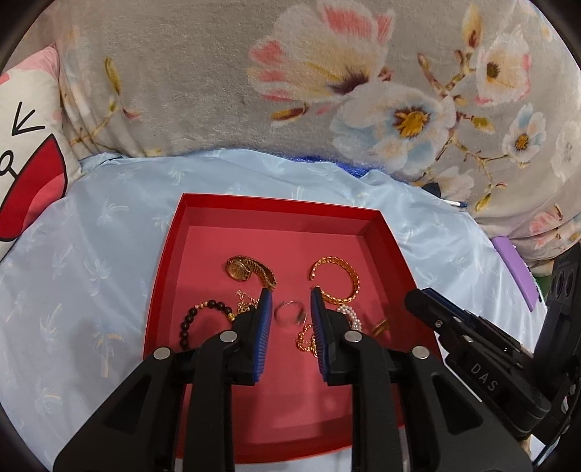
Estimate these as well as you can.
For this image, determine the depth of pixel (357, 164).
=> Close to 0.377 m.
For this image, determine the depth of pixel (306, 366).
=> Close to 0.175 m.
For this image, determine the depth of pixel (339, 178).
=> Close to 0.331 m.
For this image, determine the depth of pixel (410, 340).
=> Close to 0.191 m.
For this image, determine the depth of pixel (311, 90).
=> Close to 0.263 m.
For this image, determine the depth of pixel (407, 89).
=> Close to 0.243 m.
